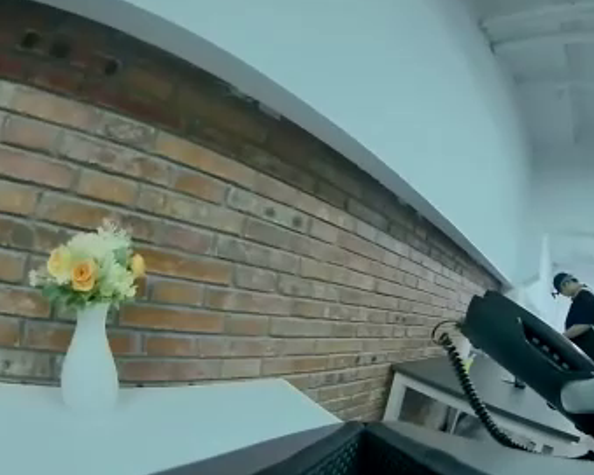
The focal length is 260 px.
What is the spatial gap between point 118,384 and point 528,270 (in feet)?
10.161

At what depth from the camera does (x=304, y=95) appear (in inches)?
21.90

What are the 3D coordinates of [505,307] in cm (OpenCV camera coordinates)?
(18.6, 5.7, 18.5)

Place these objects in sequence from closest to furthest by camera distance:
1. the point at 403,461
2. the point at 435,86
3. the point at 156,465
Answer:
the point at 403,461 → the point at 156,465 → the point at 435,86

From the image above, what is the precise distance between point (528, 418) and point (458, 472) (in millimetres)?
971

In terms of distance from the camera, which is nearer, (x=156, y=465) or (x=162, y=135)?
(x=156, y=465)

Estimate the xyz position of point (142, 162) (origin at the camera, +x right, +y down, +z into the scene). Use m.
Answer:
(-0.300, -0.152, 0.509)

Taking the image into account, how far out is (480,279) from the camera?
1628mm

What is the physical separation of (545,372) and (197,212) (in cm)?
62.2

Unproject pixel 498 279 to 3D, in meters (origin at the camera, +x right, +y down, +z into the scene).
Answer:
(1.722, 0.301, 1.843)

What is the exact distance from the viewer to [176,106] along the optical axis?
538 millimetres

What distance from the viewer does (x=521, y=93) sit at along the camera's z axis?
1.748 m

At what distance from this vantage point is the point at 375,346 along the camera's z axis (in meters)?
0.925

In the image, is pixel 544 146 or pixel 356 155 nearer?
pixel 356 155

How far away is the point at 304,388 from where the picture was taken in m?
0.730

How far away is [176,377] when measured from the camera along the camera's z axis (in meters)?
0.530

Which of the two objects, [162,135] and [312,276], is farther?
[312,276]

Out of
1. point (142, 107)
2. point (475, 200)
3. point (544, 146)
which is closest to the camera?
point (142, 107)

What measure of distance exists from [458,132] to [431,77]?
28.1cm

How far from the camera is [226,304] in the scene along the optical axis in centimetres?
60.8

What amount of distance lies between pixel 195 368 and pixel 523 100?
3006mm

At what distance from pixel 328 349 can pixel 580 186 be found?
3.057 m

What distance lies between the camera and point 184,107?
1.799 feet
